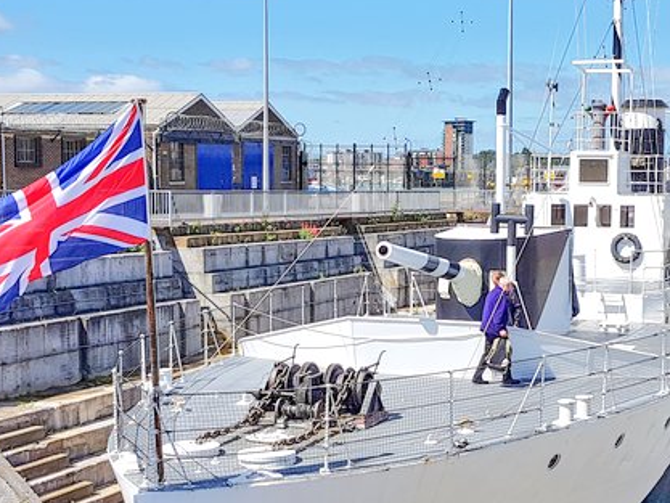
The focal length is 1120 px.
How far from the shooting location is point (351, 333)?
45.4 feet

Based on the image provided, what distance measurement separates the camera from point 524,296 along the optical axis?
591 inches

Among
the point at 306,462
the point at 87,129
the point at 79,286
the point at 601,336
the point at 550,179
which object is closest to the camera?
the point at 306,462

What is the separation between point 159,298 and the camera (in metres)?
25.7

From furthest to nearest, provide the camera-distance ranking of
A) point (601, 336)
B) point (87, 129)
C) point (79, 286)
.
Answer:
point (87, 129)
point (79, 286)
point (601, 336)

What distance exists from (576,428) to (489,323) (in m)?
1.59

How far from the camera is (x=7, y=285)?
9.29 meters

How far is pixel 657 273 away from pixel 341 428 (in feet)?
30.0

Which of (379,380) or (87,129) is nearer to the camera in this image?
(379,380)

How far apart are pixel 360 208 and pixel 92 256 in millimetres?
28034

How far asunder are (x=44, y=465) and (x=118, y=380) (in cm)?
651

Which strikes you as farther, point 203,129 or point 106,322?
point 203,129

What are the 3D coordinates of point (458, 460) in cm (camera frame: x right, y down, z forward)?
(114, 193, 1018)

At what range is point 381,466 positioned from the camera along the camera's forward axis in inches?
387

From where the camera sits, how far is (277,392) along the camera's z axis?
11.2 metres

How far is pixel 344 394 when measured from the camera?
35.9ft

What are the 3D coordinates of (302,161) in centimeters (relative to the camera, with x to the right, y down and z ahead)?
(-125, -368, 4725)

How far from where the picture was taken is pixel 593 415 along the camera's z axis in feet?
39.0

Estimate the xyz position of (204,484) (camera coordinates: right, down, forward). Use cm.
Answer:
(-108, 195, 940)

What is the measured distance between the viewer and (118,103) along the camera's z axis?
127 ft

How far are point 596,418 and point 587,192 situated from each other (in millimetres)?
7555

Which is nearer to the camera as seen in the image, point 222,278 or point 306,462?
point 306,462

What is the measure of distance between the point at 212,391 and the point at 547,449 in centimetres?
382
